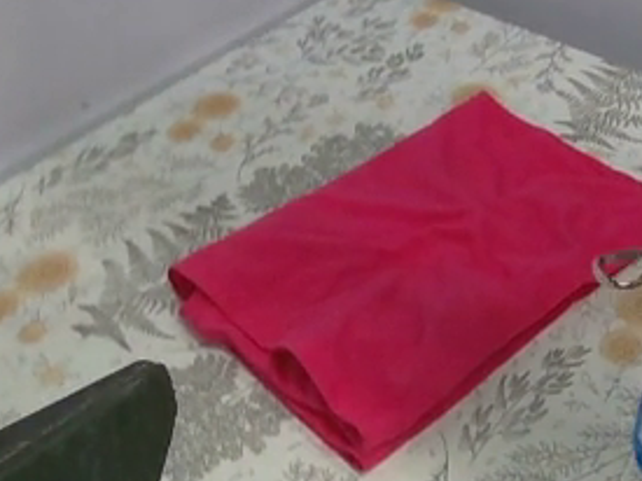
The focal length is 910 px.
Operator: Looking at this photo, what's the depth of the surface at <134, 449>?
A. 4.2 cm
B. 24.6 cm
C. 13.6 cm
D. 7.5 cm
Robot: C. 13.6 cm
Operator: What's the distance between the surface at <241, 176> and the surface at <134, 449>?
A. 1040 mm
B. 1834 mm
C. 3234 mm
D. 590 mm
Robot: D. 590 mm
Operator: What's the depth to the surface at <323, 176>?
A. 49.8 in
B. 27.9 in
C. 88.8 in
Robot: B. 27.9 in
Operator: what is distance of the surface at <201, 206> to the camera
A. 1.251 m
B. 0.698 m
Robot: B. 0.698 m
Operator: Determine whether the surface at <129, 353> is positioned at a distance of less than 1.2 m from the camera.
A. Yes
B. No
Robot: A. Yes
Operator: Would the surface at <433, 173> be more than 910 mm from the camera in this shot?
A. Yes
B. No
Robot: B. No
